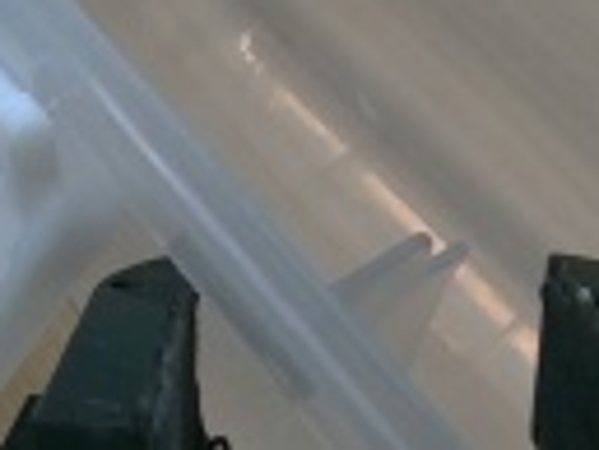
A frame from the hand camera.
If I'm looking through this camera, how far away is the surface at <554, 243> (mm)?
204 millimeters
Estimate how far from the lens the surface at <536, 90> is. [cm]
22.3 centimeters
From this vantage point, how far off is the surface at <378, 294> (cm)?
19.5 centimeters
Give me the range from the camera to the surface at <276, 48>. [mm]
222 millimeters
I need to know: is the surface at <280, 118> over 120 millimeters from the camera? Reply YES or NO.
YES
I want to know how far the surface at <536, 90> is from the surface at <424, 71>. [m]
0.025 meters
